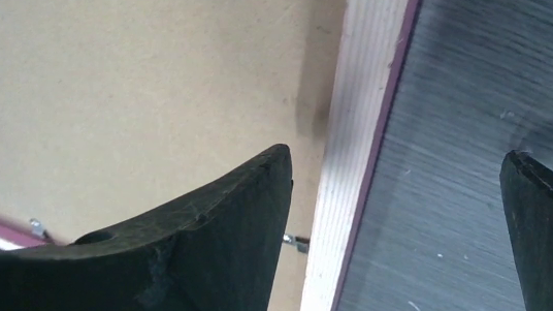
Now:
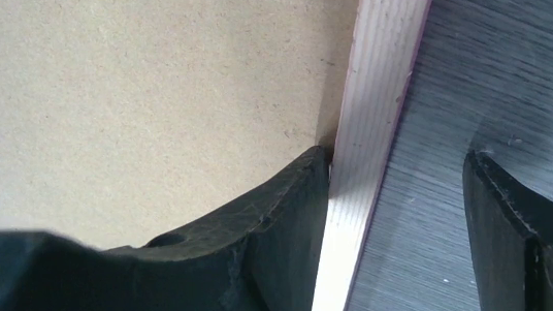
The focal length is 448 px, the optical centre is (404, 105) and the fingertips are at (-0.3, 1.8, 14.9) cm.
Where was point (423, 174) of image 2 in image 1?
[417, 146]
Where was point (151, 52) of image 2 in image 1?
[156, 18]
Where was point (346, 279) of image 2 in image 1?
[342, 247]
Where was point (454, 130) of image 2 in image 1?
[448, 103]
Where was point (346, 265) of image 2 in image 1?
[343, 233]
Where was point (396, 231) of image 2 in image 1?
[392, 204]
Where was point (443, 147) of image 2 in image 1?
[437, 119]
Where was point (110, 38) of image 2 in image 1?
[119, 4]
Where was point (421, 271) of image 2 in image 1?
[416, 245]
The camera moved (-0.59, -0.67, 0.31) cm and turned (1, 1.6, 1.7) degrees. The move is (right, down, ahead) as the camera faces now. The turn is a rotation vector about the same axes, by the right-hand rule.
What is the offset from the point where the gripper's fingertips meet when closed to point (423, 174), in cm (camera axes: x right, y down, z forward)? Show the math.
Match in image 1: (417, 146)
Lens distortion: small
Without the rotation = (417, 146) rotated by (-1, -1.6, -1.7) degrees = (406, 154)
Shift in y = 154 - 174 = -20 px
Pixels from centre = 154 - 105 = 49 px
Depth = (focal length × move down - pixels from centre × move ahead) / shift = (448 × (-0.67) - 49 × 0.31) / (-20) = (-300.16 - 15.19) / (-20) = -315.35 / (-20) = 15.8 cm
Right of the camera = (x - centre x) × depth / focal length = (423 - 404) × 15.8 / 448 = 0.7 cm
Down from the camera = (y - centre y) × depth / focal length = (174 - 105) × 15.8 / 448 = 2.4 cm
From the fingertips = (right, down, depth) - fingertips = (0.7, 2.4, 15.8) - (-0.3, 1.8, 14.9) = (1.0, 0.6, 0.9) cm
Would closing now pinch that exact spot? maybe
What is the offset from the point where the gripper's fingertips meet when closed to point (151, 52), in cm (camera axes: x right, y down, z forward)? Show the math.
Match in image 1: (156, 18)
Lens distortion: small
Without the rotation = (156, 18) rotated by (-1, -1.6, -1.7) degrees = (138, 32)
Shift in y = 32 - 52 = -20 px
Pixels from centre = 32 - 105 = -73 px
Depth = (focal length × move down - pixels from centre × move ahead) / shift = (448 × (-0.67) - (-73) × 0.31) / (-20) = (-300.16 - (-22.63)) / (-20) = -277.53 / (-20) = 13.9 cm
Right of the camera = (x - centre x) × depth / focal length = (151 - 404) × 13.9 / 448 = -7.8 cm
Down from the camera = (y - centre y) × depth / focal length = (52 - 105) × 13.9 / 448 = -1.6 cm
From the fingertips = (right, down, depth) - fingertips = (-7.8, -1.6, 13.9) - (-0.3, 1.8, 14.9) = (-7.5, -3.4, -1.0) cm
Would closing now pinch that exact spot? no
